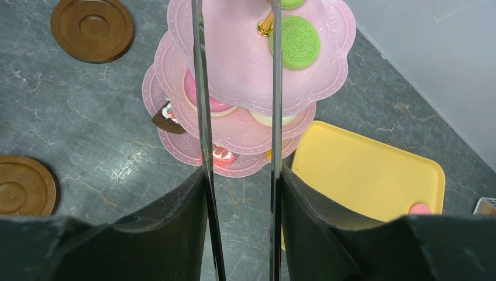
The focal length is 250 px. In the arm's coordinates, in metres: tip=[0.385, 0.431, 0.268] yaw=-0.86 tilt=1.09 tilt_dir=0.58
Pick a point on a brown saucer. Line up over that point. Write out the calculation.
Brown saucer: at (92, 24)
Spot straight below the gripper: (206, 182)
Gap right in the picture ≈ -0.177 m
Gap up in the picture ≈ 0.231 m
Picture right, in the arm's axes = (cos(yaw), sin(yaw)) = (cos(-0.86), sin(-0.86)) = (0.652, -0.758)
Picture up, in the arm's axes = (-sin(yaw), cos(yaw)) = (0.758, 0.652)
Move = gap right × picture right + gap up × picture up = -0.177 × (0.652, -0.758) + 0.231 × (0.758, 0.652) = (0.060, 0.285) m
Target = tip + move = (0.385, 0.431) + (0.060, 0.285) = (0.445, 0.716) m
Distance to move = √(0.060² + 0.285²) = 0.291 m
Already lined up (within 0.02 m)? 0.291 ≥ 0.02, so no
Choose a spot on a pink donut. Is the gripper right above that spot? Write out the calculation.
Pink donut: at (217, 112)
Spot straight below the gripper: (206, 182)
Gap right in the picture ≈ 0.000 m
Gap up in the picture ≈ 0.074 m
Picture right, in the arm's axes = (cos(yaw), sin(yaw)) = (cos(-0.86), sin(-0.86)) = (0.652, -0.758)
Picture up, in the arm's axes = (-sin(yaw), cos(yaw)) = (0.758, 0.652)
Move = gap right × picture right + gap up × picture up = 0.000 × (0.652, -0.758) + 0.074 × (0.758, 0.652) = (0.056, 0.048) m
Target = tip + move = (0.385, 0.431) + (0.056, 0.048) = (0.441, 0.479) m
Distance to move = √(0.056² + 0.048²) = 0.074 m
Lined up (within 0.02 m)? 0.074 ≥ 0.02, so no
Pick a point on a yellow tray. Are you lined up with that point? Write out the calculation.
Yellow tray: at (378, 178)
Spot straight below the gripper: (206, 182)
Gap right in the picture ≈ 0.305 m
Gap up in the picture ≈ 0.004 m
Picture right, in the arm's axes = (cos(yaw), sin(yaw)) = (cos(-0.86), sin(-0.86)) = (0.652, -0.758)
Picture up, in the arm's axes = (-sin(yaw), cos(yaw)) = (0.758, 0.652)
Move = gap right × picture right + gap up × picture up = 0.305 × (0.652, -0.758) + 0.004 × (0.758, 0.652) = (0.202, -0.229) m
Target = tip + move = (0.385, 0.431) + (0.202, -0.229) = (0.587, 0.202) m
Distance to move = √(0.202² + (-0.229)²) = 0.305 m
Lined up (within 0.02 m)? 0.305 ≥ 0.02, so no
